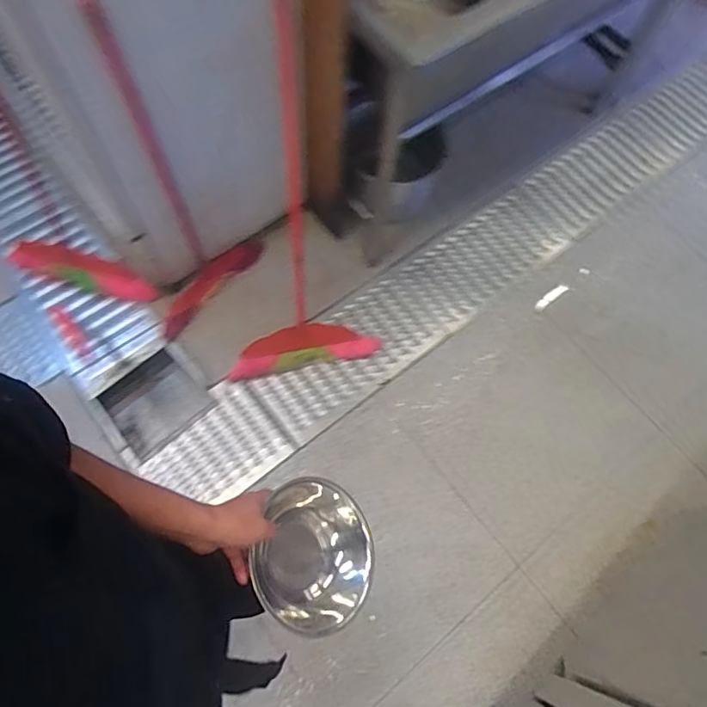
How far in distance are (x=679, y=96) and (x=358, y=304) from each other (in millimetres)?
1494

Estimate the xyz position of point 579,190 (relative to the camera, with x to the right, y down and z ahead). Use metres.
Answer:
(0.828, -0.598, 1.961)

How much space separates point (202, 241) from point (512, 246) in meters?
1.016

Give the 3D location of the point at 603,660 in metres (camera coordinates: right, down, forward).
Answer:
(0.514, 0.631, 1.100)

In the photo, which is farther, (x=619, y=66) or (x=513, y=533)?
(x=619, y=66)

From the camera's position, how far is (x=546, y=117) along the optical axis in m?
1.774

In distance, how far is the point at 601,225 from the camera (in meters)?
1.876

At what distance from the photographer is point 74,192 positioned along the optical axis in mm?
1585

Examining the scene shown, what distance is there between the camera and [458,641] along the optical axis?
135.4cm

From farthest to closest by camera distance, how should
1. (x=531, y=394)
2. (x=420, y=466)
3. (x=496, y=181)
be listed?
(x=496, y=181), (x=531, y=394), (x=420, y=466)

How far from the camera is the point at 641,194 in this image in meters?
1.988

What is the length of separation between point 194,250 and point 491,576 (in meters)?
1.199

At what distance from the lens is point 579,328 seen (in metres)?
1.761

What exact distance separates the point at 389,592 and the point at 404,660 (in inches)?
6.26

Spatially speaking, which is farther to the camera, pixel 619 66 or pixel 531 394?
pixel 619 66

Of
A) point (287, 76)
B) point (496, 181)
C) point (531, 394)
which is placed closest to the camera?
point (287, 76)

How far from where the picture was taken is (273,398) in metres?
1.569

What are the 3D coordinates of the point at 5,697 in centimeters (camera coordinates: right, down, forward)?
(-23.2, 22.9, 35.6)

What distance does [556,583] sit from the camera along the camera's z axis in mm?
1414

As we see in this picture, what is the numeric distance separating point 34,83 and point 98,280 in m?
0.557

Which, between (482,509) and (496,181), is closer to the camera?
(482,509)

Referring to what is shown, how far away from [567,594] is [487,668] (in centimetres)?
28.4

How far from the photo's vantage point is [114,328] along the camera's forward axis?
1.556 m
